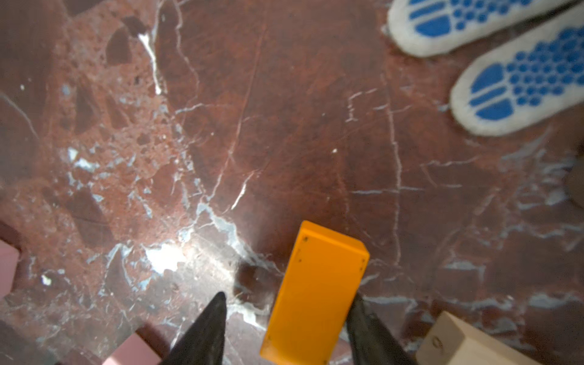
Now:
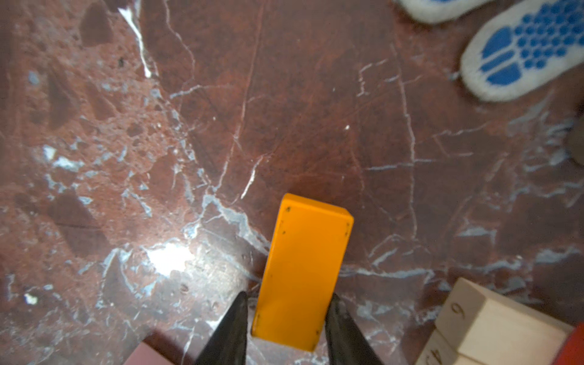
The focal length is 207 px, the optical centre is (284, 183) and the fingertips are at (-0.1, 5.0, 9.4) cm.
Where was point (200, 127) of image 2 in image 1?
[200, 141]
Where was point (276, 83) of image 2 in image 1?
[269, 105]
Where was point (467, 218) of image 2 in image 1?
[453, 250]
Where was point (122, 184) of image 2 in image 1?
[129, 186]
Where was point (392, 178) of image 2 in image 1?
[377, 203]
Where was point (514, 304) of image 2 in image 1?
[500, 346]
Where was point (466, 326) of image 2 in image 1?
[444, 363]
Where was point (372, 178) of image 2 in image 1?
[356, 201]
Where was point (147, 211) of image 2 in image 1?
[148, 213]
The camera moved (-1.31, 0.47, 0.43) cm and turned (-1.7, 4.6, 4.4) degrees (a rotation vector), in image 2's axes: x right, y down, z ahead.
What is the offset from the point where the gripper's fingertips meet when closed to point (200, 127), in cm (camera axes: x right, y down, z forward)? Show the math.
Same point in image 1: (200, 141)
Lens distortion: small
Corrected for the turn = (200, 141) rotated by (1.7, -4.6, -4.4) degrees = (176, 140)
Disparity in x = 176 − 200 = -24 px
Pixels from centre = 176 − 284 = -108 px
Depth = (focal length × move right − pixels from centre × move ahead) / disparity = (207 × (-1.31) − (-108) × 0.43) / (-24) = (-271.17 − (-46.44)) / (-24) = -224.73 / (-24) = 9.4 cm
Right of the camera = (x − centre x) × depth / focal length = (200 − 284) × 9.4 / 207 = -3.8 cm
Down from the camera = (y − centre y) × depth / focal length = (127 − 183) × 9.4 / 207 = -2.5 cm
Offset = (right, down, depth) − fingertips = (-3.8, -2.5, 9.4) − (-0.1, 5.0, 9.4) = (-3.7, -7.5, 0.0) cm
Is that point where the fingertips would close? no
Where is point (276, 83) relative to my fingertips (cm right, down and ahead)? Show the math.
Same point in image 1: (269, 105)
Lens distortion: small
Corrected for the turn = (269, 105) rotated by (1.7, -4.6, -4.4) degrees = (246, 99)
Disparity in x = 246 − 276 = -30 px
Pixels from centre = 246 − 284 = -38 px
Depth = (focal length × move right − pixels from centre × move ahead) / disparity = (207 × (-1.31) − (-38) × 0.43) / (-30) = (-271.17 − (-16.34)) / (-30) = -254.83 / (-30) = 8.5 cm
Right of the camera ≈ -0.4 cm
Down from the camera ≈ -3.9 cm
Offset = (right, down, depth) − fingertips = (-0.4, -3.9, 8.5) − (-0.1, 5.0, 9.4) = (-0.3, -8.9, -0.9) cm
Is that point where the fingertips would close? no
